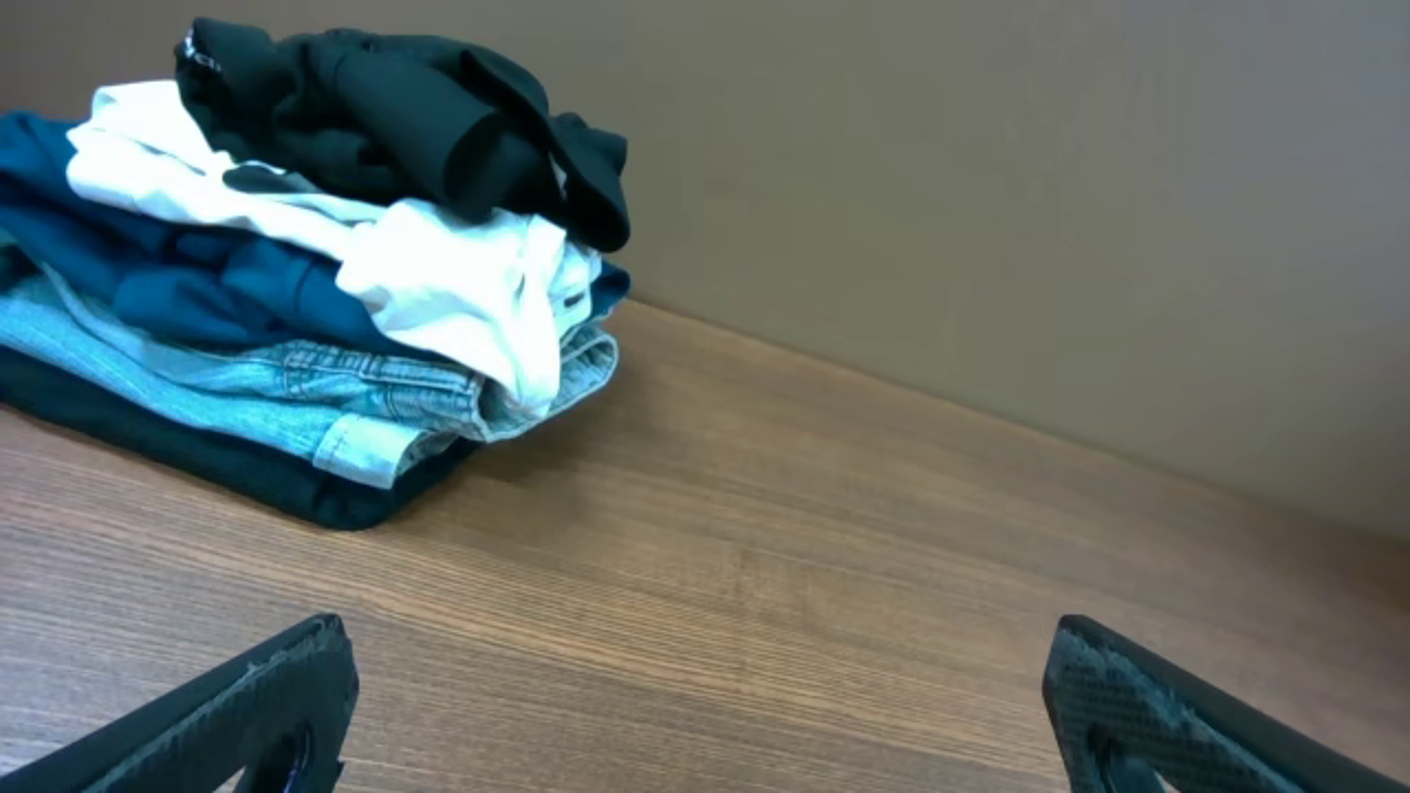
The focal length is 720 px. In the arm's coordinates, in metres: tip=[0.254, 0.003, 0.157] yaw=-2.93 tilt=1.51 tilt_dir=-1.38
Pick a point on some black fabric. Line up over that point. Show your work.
Black fabric: at (267, 474)
Spot straight below the gripper: below the picture
Offset right in the picture ≈ -0.141 m
Offset up in the picture ≈ 0.180 m
Picture right, in the arm's axes = (cos(yaw), sin(yaw)) = (cos(-2.93), sin(-2.93)) = (-0.978, -0.210)
Picture up, in the arm's axes = (-sin(yaw), cos(yaw)) = (0.210, -0.978)
Move = offset right * picture right + offset up * picture up = -0.141 * (-0.978, -0.210) + 0.180 * (0.210, -0.978) = (0.176, -0.146) m
New position = tip + move = (0.254, 0.003) + (0.176, -0.146) = (0.430, -0.143) m
Length of the move = sqrt(0.176^2 + (-0.146)^2) = 0.229 m
Lined up already (within 0.02 m)? 0.229 >= 0.02, so no
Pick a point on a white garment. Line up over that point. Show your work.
White garment: at (472, 289)
Spot straight below the gripper: below the picture
Offset right in the picture ≈ -0.077 m
Offset up in the picture ≈ 0.202 m
Picture right, in the arm's axes = (cos(yaw), sin(yaw)) = (cos(-2.93), sin(-2.93)) = (-0.978, -0.210)
Picture up, in the arm's axes = (-sin(yaw), cos(yaw)) = (0.210, -0.978)
Move = offset right * picture right + offset up * picture up = -0.077 * (-0.978, -0.210) + 0.202 * (0.210, -0.978) = (0.118, -0.181) m
New position = tip + move = (0.254, 0.003) + (0.118, -0.181) = (0.372, -0.178) m
Length of the move = sqrt(0.118^2 + (-0.181)^2) = 0.216 m
Lined up already (within 0.02 m)? 0.216 >= 0.02, so no
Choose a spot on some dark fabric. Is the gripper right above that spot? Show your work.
Dark fabric: at (399, 117)
Spot straight below the gripper: below the picture
Offset right in the picture ≈ -0.126 m
Offset up in the picture ≈ 0.237 m
Picture right, in the arm's axes = (cos(yaw), sin(yaw)) = (cos(-2.93), sin(-2.93)) = (-0.978, -0.210)
Picture up, in the arm's axes = (-sin(yaw), cos(yaw)) = (0.210, -0.978)
Move = offset right * picture right + offset up * picture up = -0.126 * (-0.978, -0.210) + 0.237 * (0.210, -0.978) = (0.173, -0.205) m
New position = tip + move = (0.254, 0.003) + (0.173, -0.205) = (0.427, -0.202) m
Length of the move = sqrt(0.173^2 + (-0.205)^2) = 0.268 m
Lined up (within 0.02 m)? 0.268 >= 0.02, so no
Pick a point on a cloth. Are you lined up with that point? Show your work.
Cloth: at (360, 448)
Spot straight below the gripper: below the picture
Offset right in the picture ≈ -0.107 m
Offset up in the picture ≈ 0.185 m
Picture right, in the arm's axes = (cos(yaw), sin(yaw)) = (cos(-2.93), sin(-2.93)) = (-0.978, -0.210)
Picture up, in the arm's axes = (-sin(yaw), cos(yaw)) = (0.210, -0.978)
Move = offset right * picture right + offset up * picture up = -0.107 * (-0.978, -0.210) + 0.185 * (0.210, -0.978) = (0.143, -0.158) m
New position = tip + move = (0.254, 0.003) + (0.143, -0.158) = (0.397, -0.155) m
Length of the move = sqrt(0.143^2 + (-0.158)^2) = 0.213 m
Lined up (within 0.02 m)? 0.213 >= 0.02, so no
